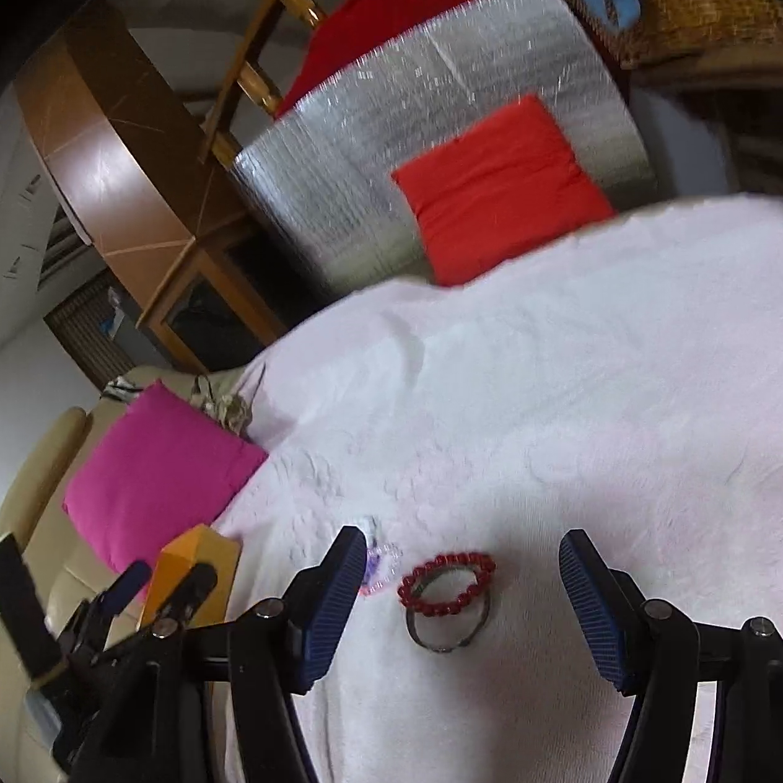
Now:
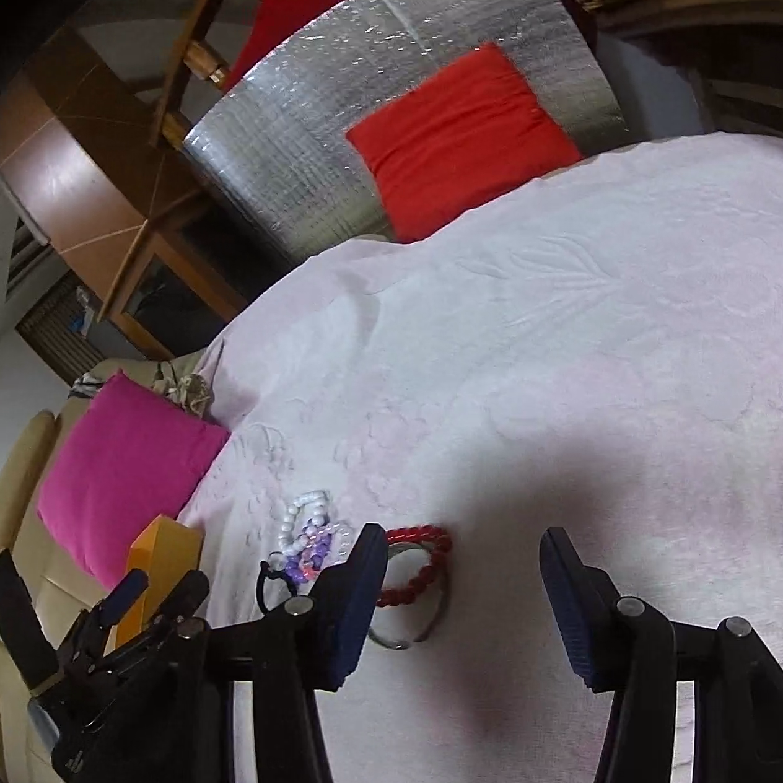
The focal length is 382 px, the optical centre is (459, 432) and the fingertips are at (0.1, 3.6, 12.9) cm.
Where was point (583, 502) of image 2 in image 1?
[604, 537]
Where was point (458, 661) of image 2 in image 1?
[496, 661]
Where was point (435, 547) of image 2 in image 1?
[480, 569]
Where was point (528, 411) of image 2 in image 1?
[563, 460]
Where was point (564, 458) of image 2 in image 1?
[591, 500]
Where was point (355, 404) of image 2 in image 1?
[404, 442]
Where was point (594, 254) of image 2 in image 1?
[622, 323]
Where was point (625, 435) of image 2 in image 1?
[641, 485]
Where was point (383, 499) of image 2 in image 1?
[432, 527]
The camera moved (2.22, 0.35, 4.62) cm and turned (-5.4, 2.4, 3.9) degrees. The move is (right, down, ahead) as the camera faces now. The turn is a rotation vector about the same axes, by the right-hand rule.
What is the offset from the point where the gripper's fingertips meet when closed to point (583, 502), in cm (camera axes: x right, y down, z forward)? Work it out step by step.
In image 1: (604, 537)
Lens distortion: too large to triangulate
Depth: about 17.4 cm
Right of the camera: about 5.9 cm
Down from the camera: about 3.3 cm
From the fingertips = (right, down, depth) - fingertips = (5.9, 3.3, 17.4) - (0.1, 3.6, 12.9) = (5.8, -0.3, 4.5) cm
Between the fingers? no
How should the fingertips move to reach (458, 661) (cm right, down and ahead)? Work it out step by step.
In image 1: (496, 661)
Lens distortion: too large to triangulate
Depth: about 16.1 cm
Right of the camera: about 0.0 cm
Down from the camera: about 11.1 cm
From the fingertips = (right, down, depth) - fingertips = (0.0, 11.1, 16.1) - (0.1, 3.6, 12.9) = (-0.1, 7.5, 3.2) cm
Between the fingers? no
